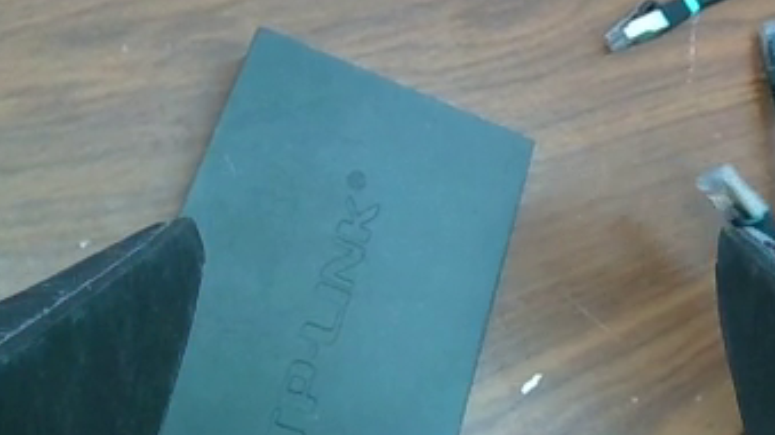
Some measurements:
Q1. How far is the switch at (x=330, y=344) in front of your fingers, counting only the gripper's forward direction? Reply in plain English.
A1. Along the gripper's pointing direction, the switch at (x=330, y=344) lies ahead of the fingertips by 3.8 centimeters.

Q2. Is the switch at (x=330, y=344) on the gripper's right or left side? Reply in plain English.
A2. In this image, the switch at (x=330, y=344) sits on the gripper's left.

